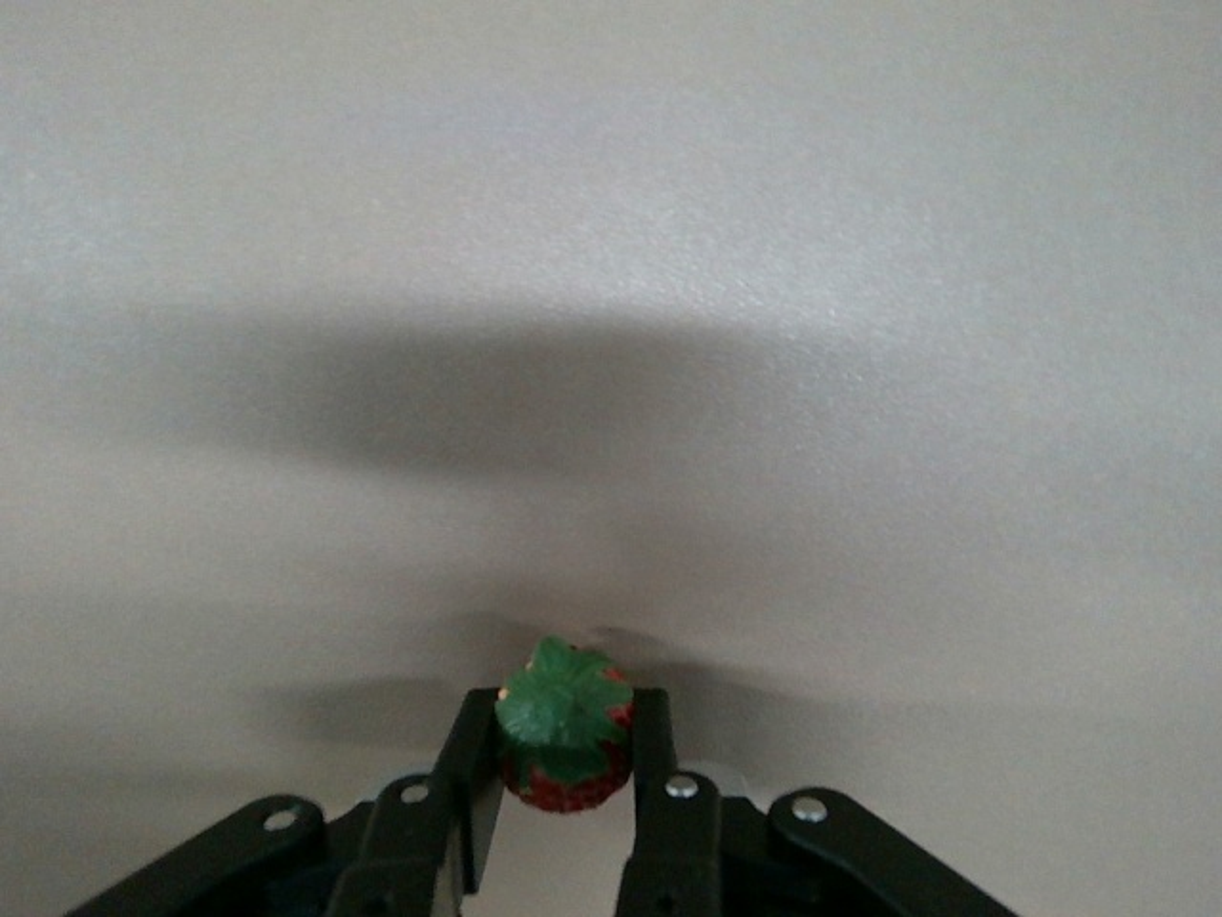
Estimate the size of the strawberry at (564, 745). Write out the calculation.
Real size ~ 3.1 cm
Edge pixels: (564, 640), (564, 810)
Size in the image = 810 - 640 = 170 px
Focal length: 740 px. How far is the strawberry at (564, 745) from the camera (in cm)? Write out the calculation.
Distance from the camera = focal length * real size / size in the image = 740 * 3.1 / 170 = 13.5 cm
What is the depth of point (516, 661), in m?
0.154
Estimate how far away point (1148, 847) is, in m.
0.155
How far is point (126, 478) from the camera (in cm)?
14.8
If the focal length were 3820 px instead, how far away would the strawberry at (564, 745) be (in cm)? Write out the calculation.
Distance from the camera = focal length * real size / size in the image = 3820 * 3.1 / 170 = 69.7 cm
